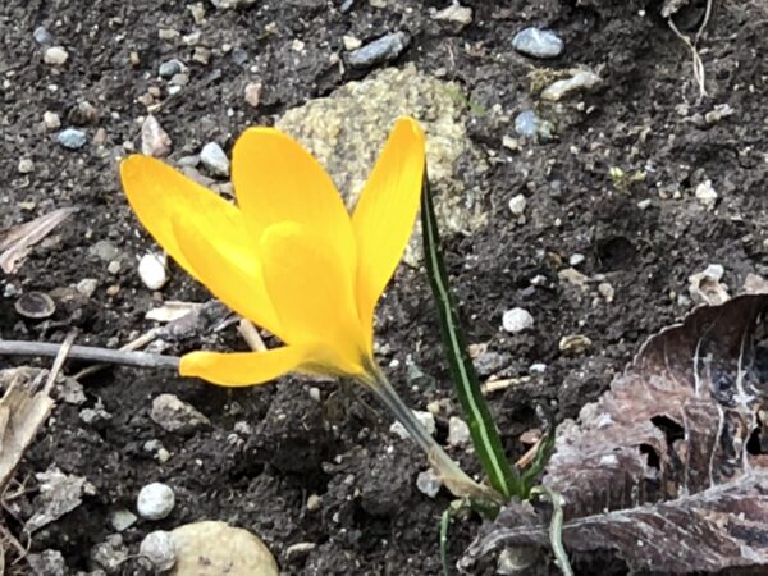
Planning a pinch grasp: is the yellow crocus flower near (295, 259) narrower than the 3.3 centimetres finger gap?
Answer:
No.
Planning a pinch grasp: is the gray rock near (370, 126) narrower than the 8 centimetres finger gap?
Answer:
Yes.
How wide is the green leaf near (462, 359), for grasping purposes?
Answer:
Approximately 0.3 centimetres.
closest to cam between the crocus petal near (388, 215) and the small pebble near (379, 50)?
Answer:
The crocus petal is the nearer one.
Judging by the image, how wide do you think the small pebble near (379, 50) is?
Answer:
Maybe 0.4 centimetres.
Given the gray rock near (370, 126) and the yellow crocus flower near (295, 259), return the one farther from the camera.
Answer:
It's the gray rock.
